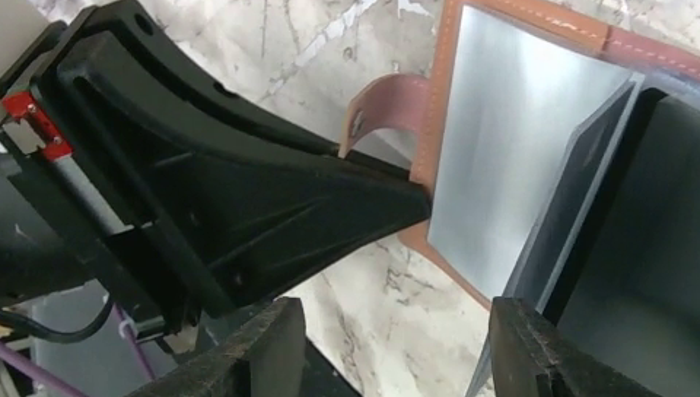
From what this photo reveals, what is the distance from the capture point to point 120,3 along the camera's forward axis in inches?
8.20

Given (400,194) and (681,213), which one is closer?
(681,213)

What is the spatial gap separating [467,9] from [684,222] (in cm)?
9.1

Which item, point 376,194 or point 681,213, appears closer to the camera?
point 681,213

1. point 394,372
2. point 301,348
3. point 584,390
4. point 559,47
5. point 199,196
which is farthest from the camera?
point 394,372

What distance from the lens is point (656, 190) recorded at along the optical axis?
0.155 m

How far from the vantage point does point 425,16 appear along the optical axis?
0.228m

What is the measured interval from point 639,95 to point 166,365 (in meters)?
0.431

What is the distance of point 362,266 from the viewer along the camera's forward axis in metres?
0.281

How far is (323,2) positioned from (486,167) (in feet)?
0.378

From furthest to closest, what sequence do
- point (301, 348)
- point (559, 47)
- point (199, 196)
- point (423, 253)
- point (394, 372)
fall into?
point (394, 372), point (423, 253), point (199, 196), point (559, 47), point (301, 348)

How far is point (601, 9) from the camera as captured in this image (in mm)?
173

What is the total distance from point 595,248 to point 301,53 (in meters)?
0.170

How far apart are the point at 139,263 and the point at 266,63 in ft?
0.457

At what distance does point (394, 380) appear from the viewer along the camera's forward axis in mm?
276

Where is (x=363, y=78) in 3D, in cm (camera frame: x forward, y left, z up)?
(26.0, -0.6, 4.9)

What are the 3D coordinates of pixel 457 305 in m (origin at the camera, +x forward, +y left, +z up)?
(0.237, -0.041, -0.041)

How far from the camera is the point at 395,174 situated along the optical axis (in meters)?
0.226

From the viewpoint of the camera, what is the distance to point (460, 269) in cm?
22.3

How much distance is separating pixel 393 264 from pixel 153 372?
0.333 metres

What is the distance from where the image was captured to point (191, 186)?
203 millimetres

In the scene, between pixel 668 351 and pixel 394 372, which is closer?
pixel 668 351

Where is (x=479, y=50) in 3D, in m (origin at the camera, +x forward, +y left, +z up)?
(0.194, -0.040, 0.045)
